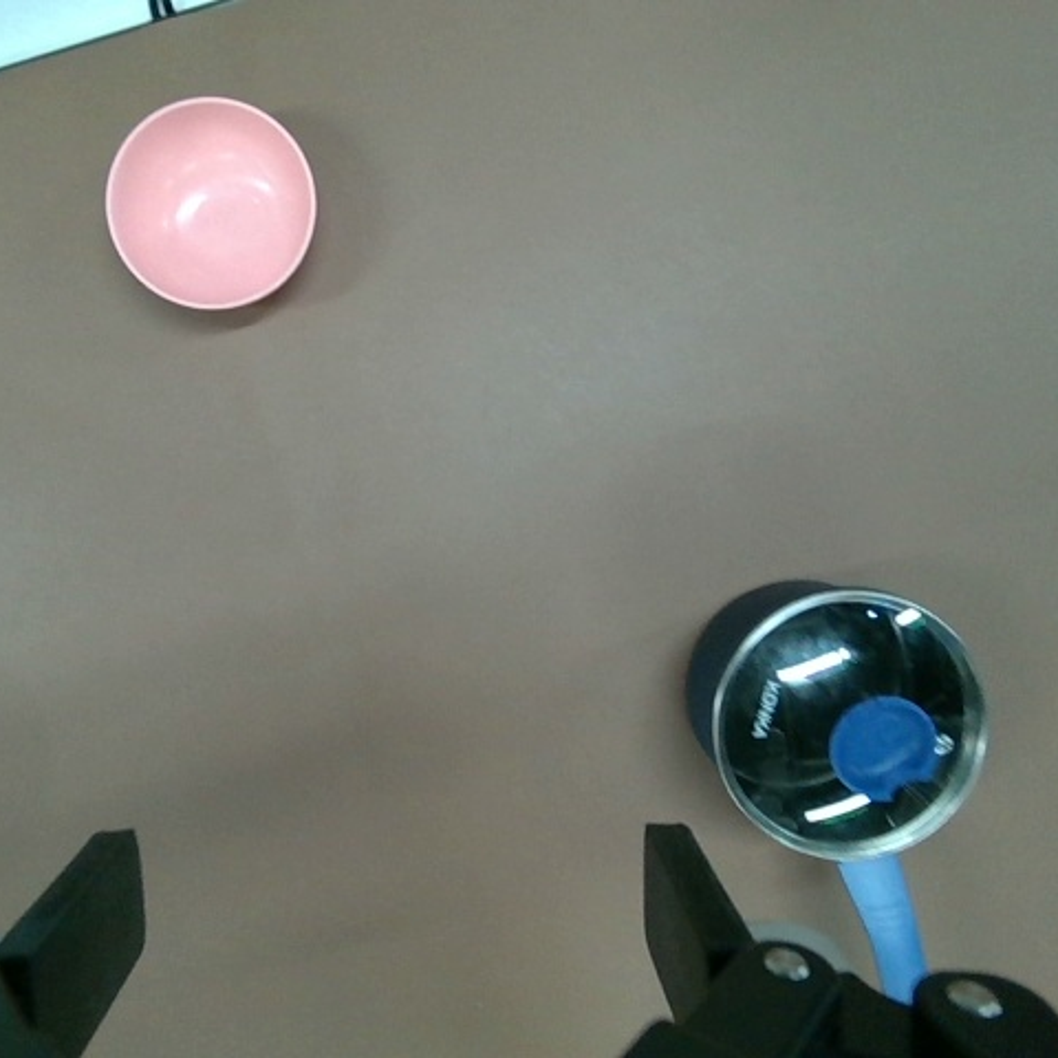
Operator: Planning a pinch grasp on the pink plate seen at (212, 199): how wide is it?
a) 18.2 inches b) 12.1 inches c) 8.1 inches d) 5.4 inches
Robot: d)
